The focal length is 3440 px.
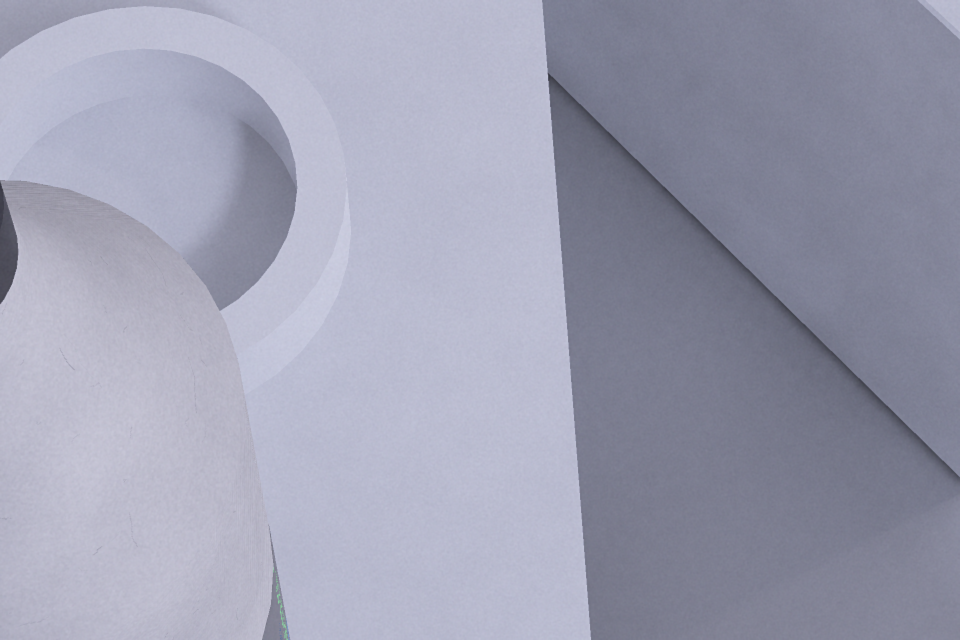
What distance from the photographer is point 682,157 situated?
3.505 ft

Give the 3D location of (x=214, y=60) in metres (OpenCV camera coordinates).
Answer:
(-0.064, -0.063, 0.832)

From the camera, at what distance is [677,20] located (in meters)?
1.000

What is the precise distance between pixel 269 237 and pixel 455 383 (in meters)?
0.060

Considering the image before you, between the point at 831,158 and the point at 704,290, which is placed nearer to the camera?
the point at 831,158

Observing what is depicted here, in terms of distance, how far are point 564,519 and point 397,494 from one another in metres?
0.040

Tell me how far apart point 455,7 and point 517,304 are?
3.28 inches

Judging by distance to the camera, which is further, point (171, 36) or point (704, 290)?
point (704, 290)

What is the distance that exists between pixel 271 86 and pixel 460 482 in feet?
0.349

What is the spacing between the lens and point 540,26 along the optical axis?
0.863 meters

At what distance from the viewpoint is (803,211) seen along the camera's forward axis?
40.07 inches

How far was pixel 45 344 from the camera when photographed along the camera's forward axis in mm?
523

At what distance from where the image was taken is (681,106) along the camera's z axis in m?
1.041

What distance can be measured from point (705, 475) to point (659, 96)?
0.118 meters

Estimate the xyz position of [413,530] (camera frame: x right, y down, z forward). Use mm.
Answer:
(-16, 49, 808)

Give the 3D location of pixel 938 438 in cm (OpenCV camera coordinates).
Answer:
(14.0, 3.6, 105.0)

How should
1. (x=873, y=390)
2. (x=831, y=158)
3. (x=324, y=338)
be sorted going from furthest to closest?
(x=873, y=390) → (x=831, y=158) → (x=324, y=338)

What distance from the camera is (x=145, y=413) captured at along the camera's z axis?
1.784ft

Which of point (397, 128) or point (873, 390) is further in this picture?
point (873, 390)

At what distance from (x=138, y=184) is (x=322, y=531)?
10.2 cm

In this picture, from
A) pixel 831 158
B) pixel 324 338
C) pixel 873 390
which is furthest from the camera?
pixel 873 390

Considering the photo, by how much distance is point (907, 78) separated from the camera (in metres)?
0.900

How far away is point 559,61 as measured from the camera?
1.100 metres
